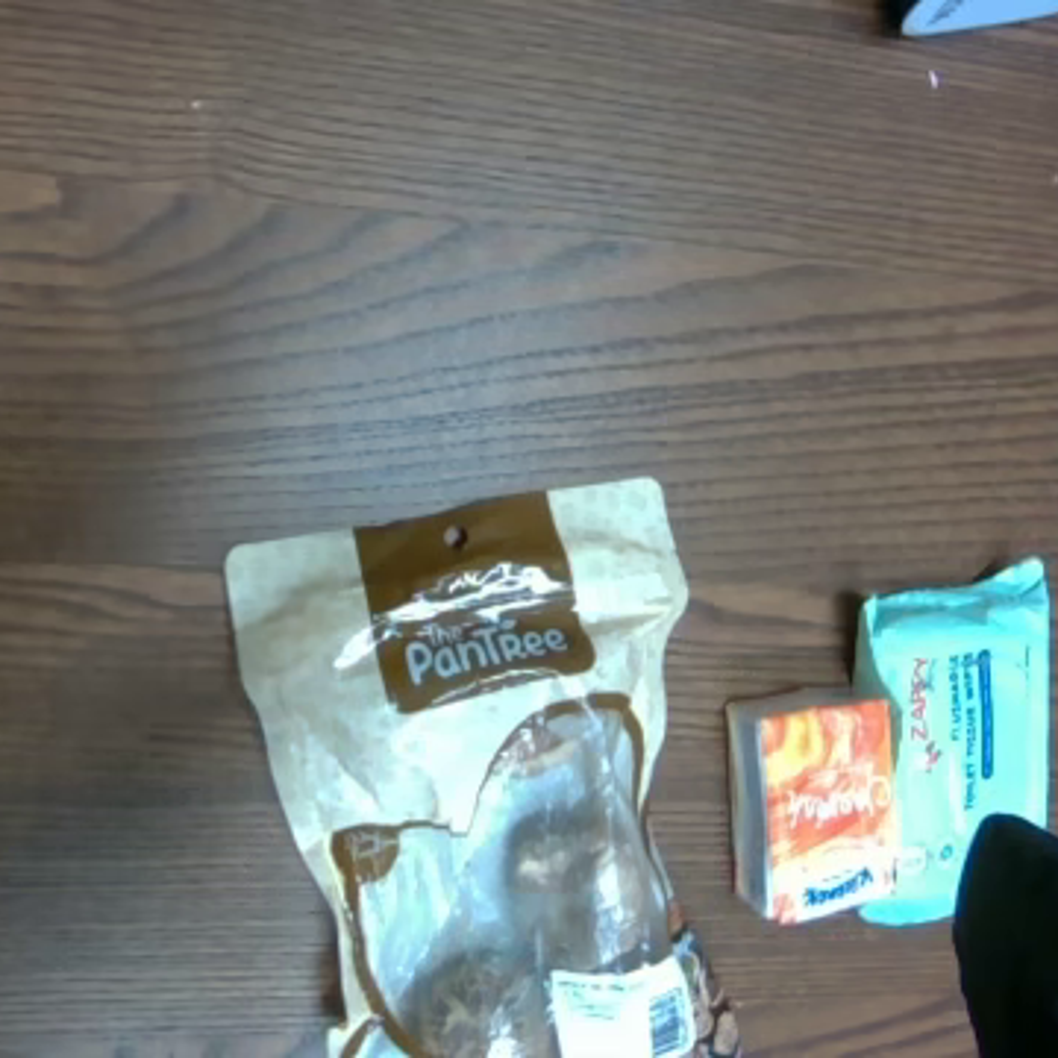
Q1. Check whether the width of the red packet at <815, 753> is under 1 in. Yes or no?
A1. no

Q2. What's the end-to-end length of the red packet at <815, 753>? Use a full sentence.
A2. From one end to the other, the red packet at <815, 753> is roughly 3.1 in.

